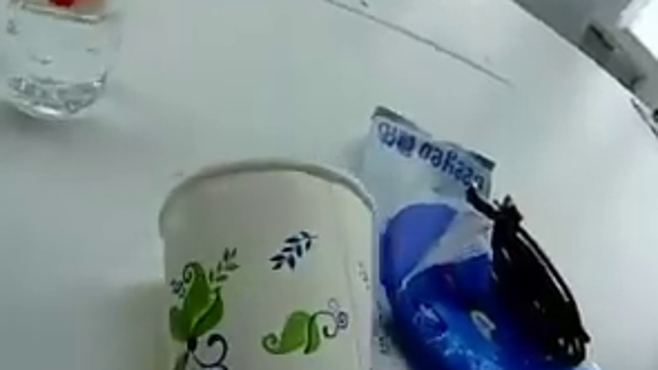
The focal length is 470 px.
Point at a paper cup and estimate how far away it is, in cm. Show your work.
Pixel: (266, 237)
Edge pixels: (168, 320), (371, 320)
Size in pixels = 371 - 168 = 203 px
Physical size ≈ 5.1 cm
Depth = focal length · physical size / size in pixels = 470 · 5.1 / 203 = 11.8 cm
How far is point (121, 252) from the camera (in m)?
0.187
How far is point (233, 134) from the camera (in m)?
0.260
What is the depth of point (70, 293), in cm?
16.6
